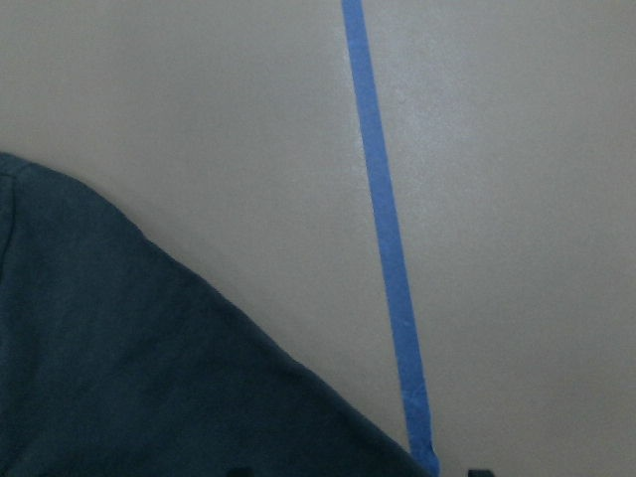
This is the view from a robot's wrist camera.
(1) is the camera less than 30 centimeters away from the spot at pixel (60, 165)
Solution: yes
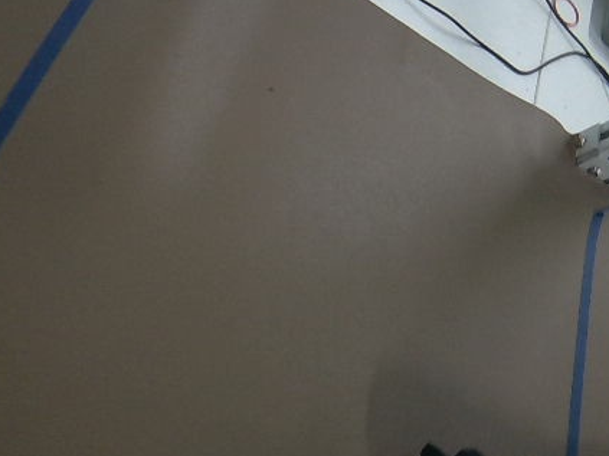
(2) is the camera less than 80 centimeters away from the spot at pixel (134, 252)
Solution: yes
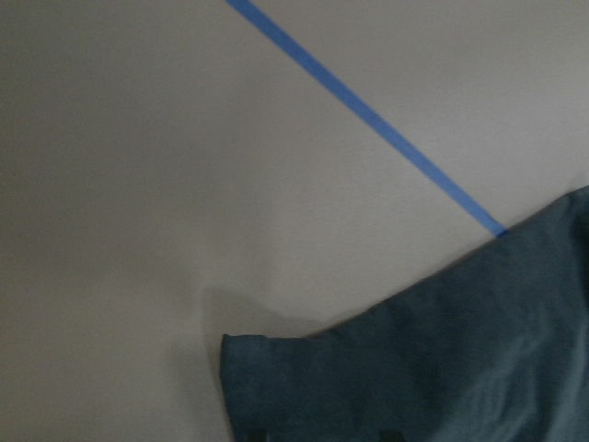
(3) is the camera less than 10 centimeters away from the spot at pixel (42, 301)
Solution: no
